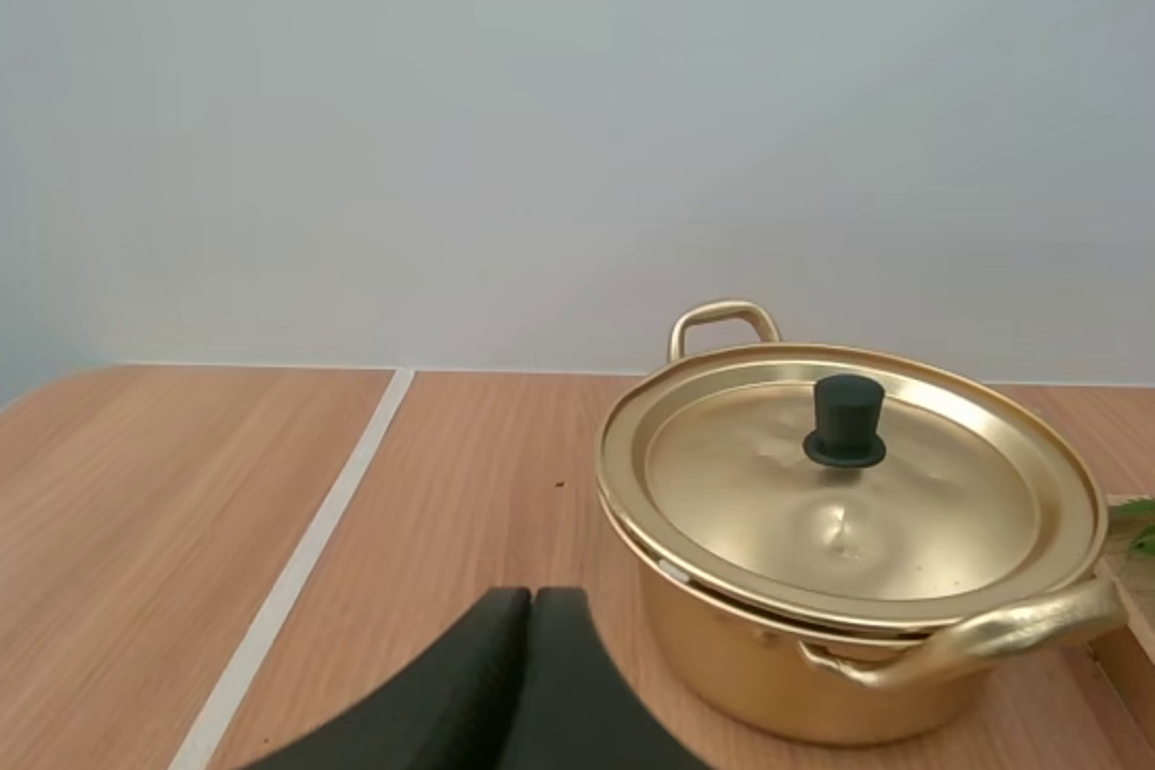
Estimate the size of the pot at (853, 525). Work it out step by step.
Physical span ≈ 15.7 cm
Edge pixels: (596, 460), (1095, 635)
Apparent span = √((1095 - 596)² + (635 - 460)²) = 529 px
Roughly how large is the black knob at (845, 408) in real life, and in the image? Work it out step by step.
Physical span ≈ 3.1 cm
Edge pixels: (845, 374), (845, 466)
Apparent span = 466 - 374 = 92 px
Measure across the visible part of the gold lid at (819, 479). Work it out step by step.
Physical span ≈ 16.4 cm
Edge pixels: (615, 409), (1086, 571)
Apparent span = √((1086 - 615)² + (571 - 409)²) = 498 px
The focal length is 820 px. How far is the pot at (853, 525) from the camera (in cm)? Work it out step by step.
Distance from the camera = focal length · physical span / apparent span = 820 · 15.7 / 529 = 24.3 cm
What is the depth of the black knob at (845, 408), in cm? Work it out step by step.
Distance from the camera = focal length · physical span / apparent span = 820 · 3.1 / 92 = 27.6 cm
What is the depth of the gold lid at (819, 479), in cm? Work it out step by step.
Distance from the camera = focal length · physical span / apparent span = 820 · 16.4 / 498 = 27.0 cm
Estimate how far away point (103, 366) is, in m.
0.513
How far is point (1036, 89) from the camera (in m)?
0.411
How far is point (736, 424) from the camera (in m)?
0.306
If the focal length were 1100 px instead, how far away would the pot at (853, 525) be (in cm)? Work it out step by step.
Distance from the camera = focal length · physical span / apparent span = 1100 · 15.7 / 529 = 32.6 cm
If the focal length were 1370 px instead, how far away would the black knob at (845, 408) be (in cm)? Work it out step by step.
Distance from the camera = focal length · physical span / apparent span = 1370 · 3.1 / 92 = 46.2 cm
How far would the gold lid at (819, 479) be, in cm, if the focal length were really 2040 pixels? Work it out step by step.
Distance from the camera = focal length · physical span / apparent span = 2040 · 16.4 / 498 = 67.2 cm
